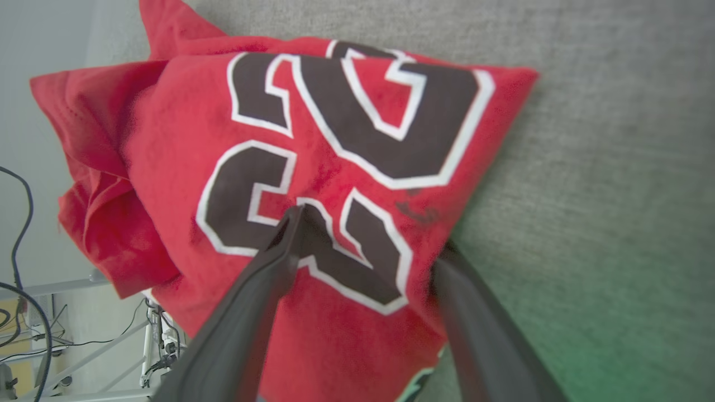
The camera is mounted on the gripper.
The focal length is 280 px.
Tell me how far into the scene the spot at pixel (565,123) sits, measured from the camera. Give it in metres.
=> Looking through the camera, the spot at pixel (565,123) is about 0.06 m away.
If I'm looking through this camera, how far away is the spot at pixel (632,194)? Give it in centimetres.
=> The estimated depth of the spot at pixel (632,194) from the camera is 5 cm.
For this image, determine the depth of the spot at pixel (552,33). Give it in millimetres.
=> The spot at pixel (552,33) sits 61 mm from the camera.
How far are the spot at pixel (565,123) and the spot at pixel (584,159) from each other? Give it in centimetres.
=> Measured point to point, the spot at pixel (565,123) and the spot at pixel (584,159) are 1 cm apart.
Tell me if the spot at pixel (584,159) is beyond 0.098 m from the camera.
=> no
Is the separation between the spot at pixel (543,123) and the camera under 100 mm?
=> yes
